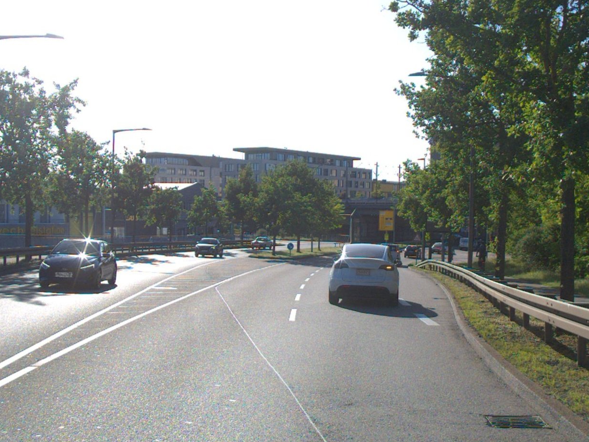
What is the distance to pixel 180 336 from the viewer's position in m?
13.1

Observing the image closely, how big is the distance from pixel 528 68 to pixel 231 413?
850cm

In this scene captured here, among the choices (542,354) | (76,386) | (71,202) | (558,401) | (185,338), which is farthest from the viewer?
(71,202)

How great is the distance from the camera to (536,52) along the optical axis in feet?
37.8

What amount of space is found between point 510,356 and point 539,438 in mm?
3831

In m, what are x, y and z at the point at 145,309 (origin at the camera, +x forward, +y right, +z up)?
(17.83, -3.42, -1.94)

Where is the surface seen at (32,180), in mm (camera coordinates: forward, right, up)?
(34940, -11758, 1736)

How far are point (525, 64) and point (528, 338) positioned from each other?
13.9 ft

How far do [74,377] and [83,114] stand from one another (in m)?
29.6

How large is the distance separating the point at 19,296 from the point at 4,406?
14.1m

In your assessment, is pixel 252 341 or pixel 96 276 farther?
pixel 96 276

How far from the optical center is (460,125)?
884 inches

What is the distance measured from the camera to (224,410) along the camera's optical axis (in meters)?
7.24

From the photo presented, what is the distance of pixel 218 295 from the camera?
23.4 m

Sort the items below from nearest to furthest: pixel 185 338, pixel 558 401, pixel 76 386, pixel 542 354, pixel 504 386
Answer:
pixel 558 401 → pixel 76 386 → pixel 504 386 → pixel 542 354 → pixel 185 338

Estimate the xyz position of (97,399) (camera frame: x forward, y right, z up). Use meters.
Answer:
(7.67, -1.95, -1.68)

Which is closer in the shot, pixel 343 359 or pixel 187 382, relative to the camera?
pixel 187 382

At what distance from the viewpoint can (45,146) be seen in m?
35.9

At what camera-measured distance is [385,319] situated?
57.0 feet

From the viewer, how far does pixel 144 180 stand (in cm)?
6245

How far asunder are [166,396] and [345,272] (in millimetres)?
12466

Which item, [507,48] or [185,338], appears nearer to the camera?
[507,48]

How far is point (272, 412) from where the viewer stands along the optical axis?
7256mm
